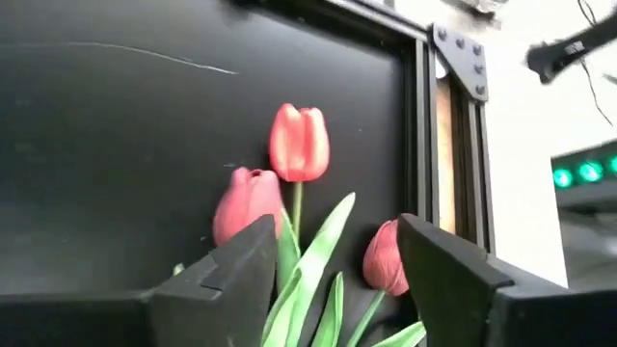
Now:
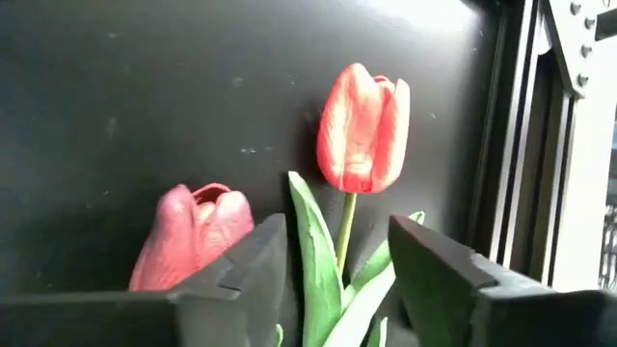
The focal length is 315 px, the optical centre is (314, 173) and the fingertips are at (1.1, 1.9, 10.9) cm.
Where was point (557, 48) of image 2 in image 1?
[452, 71]
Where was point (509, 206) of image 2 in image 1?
[431, 189]
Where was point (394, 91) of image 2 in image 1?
[312, 116]
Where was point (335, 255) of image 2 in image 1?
[290, 222]
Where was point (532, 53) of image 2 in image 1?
[430, 78]
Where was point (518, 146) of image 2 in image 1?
[431, 144]
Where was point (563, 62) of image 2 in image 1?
[459, 80]
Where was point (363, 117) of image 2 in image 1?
[295, 134]
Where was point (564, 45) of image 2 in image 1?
[457, 69]
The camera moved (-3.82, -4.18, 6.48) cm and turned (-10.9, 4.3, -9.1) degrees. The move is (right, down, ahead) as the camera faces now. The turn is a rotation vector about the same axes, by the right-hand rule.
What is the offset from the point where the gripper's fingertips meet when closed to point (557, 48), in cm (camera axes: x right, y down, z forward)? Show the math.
Same point in image 1: (452, 71)
Lens distortion: small
Corrected for the turn = (452, 71) rotated by (10.9, -4.3, 9.1) degrees = (454, 28)
Disparity in x = 454 - 557 = -103 px
Pixels from centre = 454 - 314 = 140 px
Depth = (focal length · move right - pixels from centre · move ahead) / disparity = (315 · (-3.82) - 140 · 6.48) / (-103) = (-1203.3 - 907.2) / (-103) = -2110.5 / (-103) = 20.5 cm
Right of the camera ≈ 16.0 cm
Down from the camera ≈ -8.2 cm
From the fingertips = (right, down, depth) - fingertips = (16.0, -8.2, 20.5) - (1.1, 1.9, 10.9) = (14.9, -10.1, 9.6) cm
Between the fingers? no
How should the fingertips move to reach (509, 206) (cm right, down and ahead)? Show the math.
Same point in image 1: (431, 189)
Lens distortion: small
Corrected for the turn = (431, 189) rotated by (10.9, -4.3, 9.1) degrees = (406, 146)
Disparity in x = 406 - 509 = -103 px
Pixels from centre = 406 - 314 = 92 px
Depth = (focal length · move right - pixels from centre · move ahead) / disparity = (315 · (-3.82) - 92 · 6.48) / (-103) = (-1203.3 - 596.16) / (-103) = -1799.46 / (-103) = 17.5 cm
Right of the camera = (x - centre x) · depth / focal length = (509 - 314) · 17.5 / 315 = 10.8 cm
Down from the camera = (y - centre y) · depth / focal length = (206 - 173) · 17.5 / 315 = 1.8 cm
From the fingertips = (right, down, depth) - fingertips = (10.8, 1.8, 17.5) - (1.1, 1.9, 10.9) = (9.7, -0.1, 6.6) cm
Between the fingers? no
